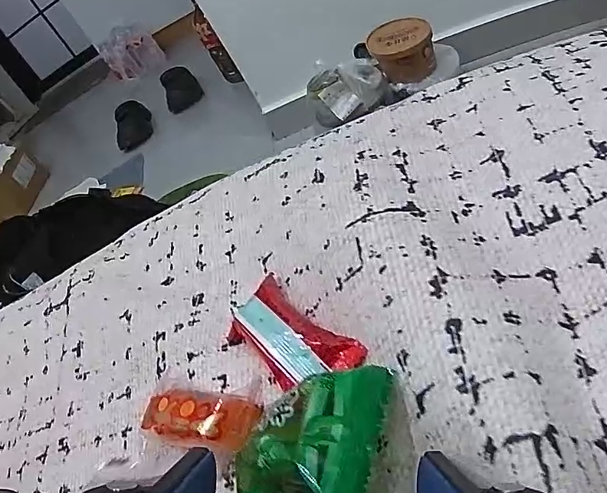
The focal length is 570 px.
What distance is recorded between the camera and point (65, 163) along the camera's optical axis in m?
1.972

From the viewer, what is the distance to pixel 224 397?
0.643 ft

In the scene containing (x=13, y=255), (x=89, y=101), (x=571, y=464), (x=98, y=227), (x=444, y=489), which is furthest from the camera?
(x=89, y=101)

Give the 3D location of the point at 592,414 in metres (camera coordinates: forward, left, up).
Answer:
(0.145, -0.083, -0.046)

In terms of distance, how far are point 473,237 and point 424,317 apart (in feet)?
0.151

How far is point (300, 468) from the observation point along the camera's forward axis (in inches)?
5.75

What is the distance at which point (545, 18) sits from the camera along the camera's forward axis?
113.1 centimetres

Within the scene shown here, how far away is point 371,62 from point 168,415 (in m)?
1.031

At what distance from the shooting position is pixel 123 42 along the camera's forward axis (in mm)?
2137

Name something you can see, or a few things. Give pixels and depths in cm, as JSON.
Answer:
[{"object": "green packet", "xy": [318, 438], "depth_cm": 15.0}]

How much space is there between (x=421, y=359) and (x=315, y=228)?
0.089 m

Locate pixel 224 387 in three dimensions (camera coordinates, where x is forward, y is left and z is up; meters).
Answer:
(0.222, 0.032, -0.056)

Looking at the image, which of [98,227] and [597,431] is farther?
[98,227]

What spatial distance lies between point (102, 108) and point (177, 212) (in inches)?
81.31

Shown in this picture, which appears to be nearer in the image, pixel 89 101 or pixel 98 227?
pixel 98 227

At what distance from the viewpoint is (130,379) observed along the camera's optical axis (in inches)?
10.19

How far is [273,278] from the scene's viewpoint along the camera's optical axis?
0.242 m

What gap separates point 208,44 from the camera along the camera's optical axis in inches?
62.09
